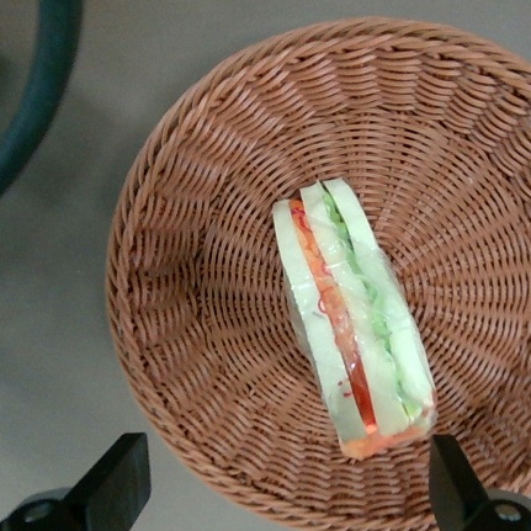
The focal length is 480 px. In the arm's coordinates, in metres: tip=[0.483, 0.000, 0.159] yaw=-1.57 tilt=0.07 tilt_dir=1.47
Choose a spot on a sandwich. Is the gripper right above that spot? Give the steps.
Sandwich: at (356, 319)
Going straight down, the gripper lands at: (326, 327)
Gap right in the image ≈ 0.021 m
Gap up in the image ≈ 0.028 m
Image right, in the arm's axes = (cos(yaw), sin(yaw)) = (cos(-1.57), sin(-1.57)) = (0.001, -1.000)
Image up, in the arm's axes = (-sin(yaw), cos(yaw)) = (1.000, 0.001)
Move = gap right × image right + gap up × image up = 0.021 × (0.001, -1.000) + 0.028 × (1.000, 0.001) = (0.028, -0.021) m
Target = tip + move = (0.483, 0.000) + (0.028, -0.021) = (0.511, -0.021) m
Length of the move = √(0.028² + (-0.021)²) = 0.035 m
Lined up (within 0.02 m)? 0.035 ≥ 0.02, so no
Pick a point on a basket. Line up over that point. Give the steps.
Basket: at (509, 148)
Going straight down, the gripper lands at: (326, 327)
Gap right in the image ≈ 0.107 m
Gap up in the image ≈ 0.111 m
Image right, in the arm's axes = (cos(yaw), sin(yaw)) = (cos(-1.57), sin(-1.57)) = (0.001, -1.000)
Image up, in the arm's axes = (-sin(yaw), cos(yaw)) = (1.000, 0.001)
Move = gap right × image right + gap up × image up = 0.107 × (0.001, -1.000) + 0.111 × (1.000, 0.001) = (0.111, -0.107) m
Target = tip + move = (0.483, 0.000) + (0.111, -0.107) = (0.594, -0.107) m
Length of the move = √(0.111² + (-0.107)²) = 0.154 m
Lined up already (within 0.02 m)? 0.154 ≥ 0.02, so no
